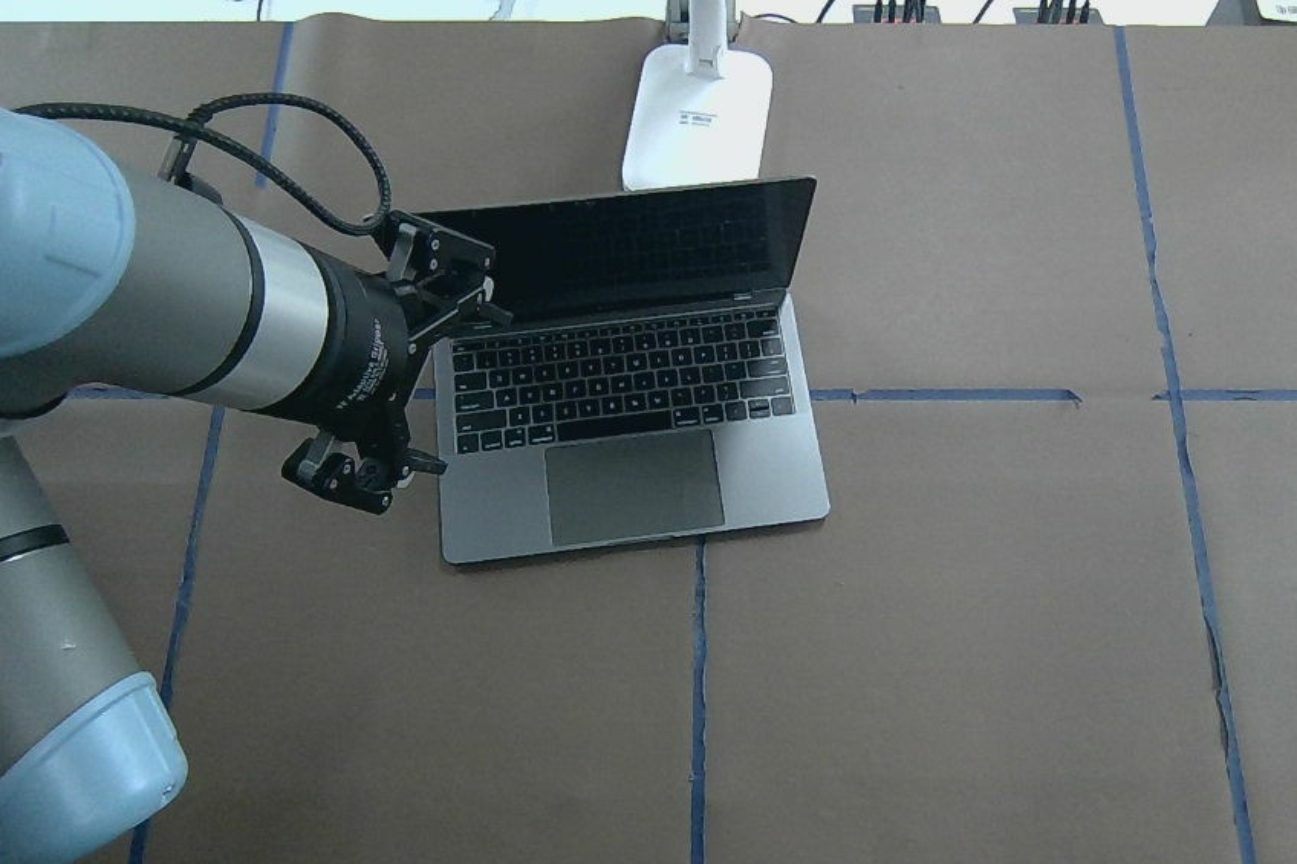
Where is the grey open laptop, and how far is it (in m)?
(609, 367), 0.895 m
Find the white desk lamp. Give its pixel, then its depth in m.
(699, 110), 0.970 m
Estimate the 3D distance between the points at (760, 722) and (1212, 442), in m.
0.44
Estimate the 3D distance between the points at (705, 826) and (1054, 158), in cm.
67.3
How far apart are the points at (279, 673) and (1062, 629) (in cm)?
60.1
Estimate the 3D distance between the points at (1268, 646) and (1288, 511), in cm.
11.6
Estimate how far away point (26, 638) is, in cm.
36.4
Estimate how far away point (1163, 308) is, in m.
0.93
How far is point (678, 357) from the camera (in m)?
0.90
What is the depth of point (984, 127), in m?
0.99
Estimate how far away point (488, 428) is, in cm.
87.3
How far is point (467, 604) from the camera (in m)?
0.83
